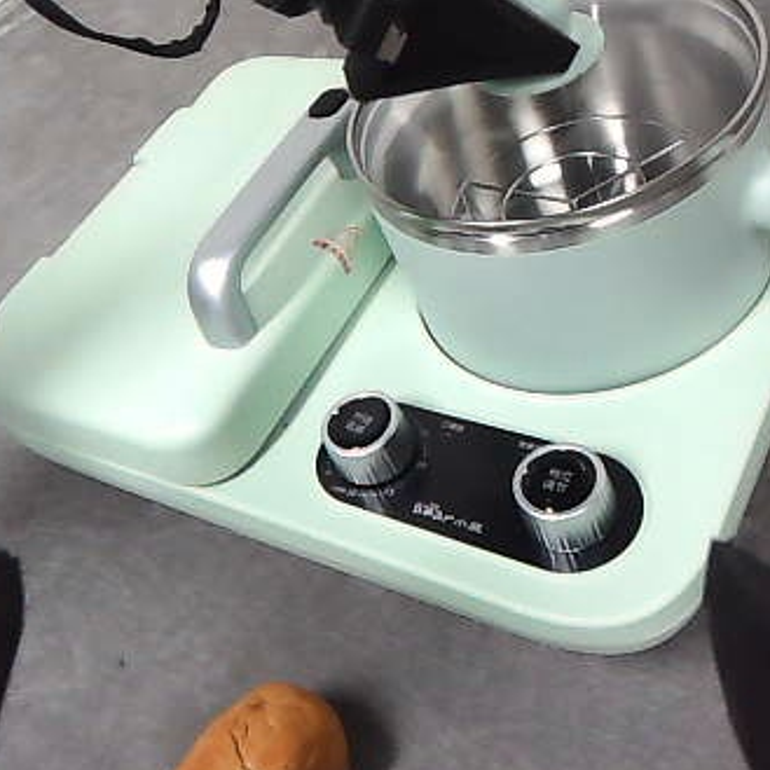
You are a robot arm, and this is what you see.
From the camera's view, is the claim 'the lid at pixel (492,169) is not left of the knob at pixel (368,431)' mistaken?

No

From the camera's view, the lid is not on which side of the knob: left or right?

Left

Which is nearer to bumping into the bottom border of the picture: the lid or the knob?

The knob

